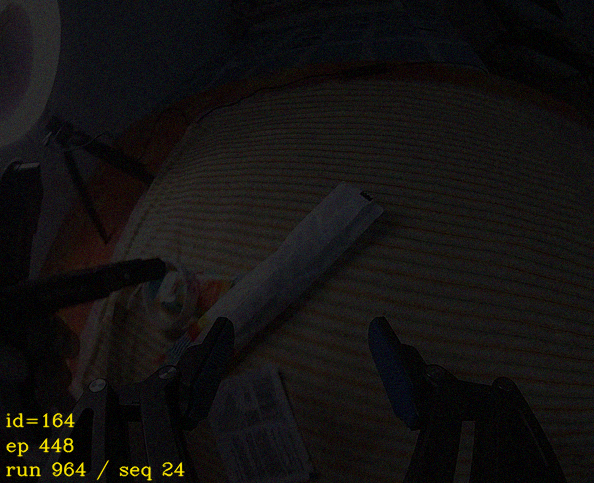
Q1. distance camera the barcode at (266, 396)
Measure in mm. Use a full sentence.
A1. The distance from the camera to the barcode at (266, 396) is 135 millimetres.

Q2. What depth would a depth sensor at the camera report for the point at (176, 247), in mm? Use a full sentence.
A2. The estimated depth of the point at (176, 247) from the camera is 222 millimetres.

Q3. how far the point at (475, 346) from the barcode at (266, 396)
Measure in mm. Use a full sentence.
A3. The real-world distance between the point at (475, 346) and the barcode at (266, 396) is approximately 129 millimetres.

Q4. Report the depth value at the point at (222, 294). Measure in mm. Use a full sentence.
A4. The distance between the lens and the point at (222, 294) is 178 millimetres.

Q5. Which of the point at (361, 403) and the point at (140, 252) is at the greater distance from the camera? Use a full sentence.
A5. Of the point at (361, 403) and the point at (140, 252), the one sitting further away is the point at (140, 252).

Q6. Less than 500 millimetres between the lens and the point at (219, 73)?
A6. No

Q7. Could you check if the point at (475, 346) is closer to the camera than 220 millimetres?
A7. Yes

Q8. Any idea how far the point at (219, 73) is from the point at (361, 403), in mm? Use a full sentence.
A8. The 3D distance between the point at (219, 73) and the point at (361, 403) comes to 831 millimetres.

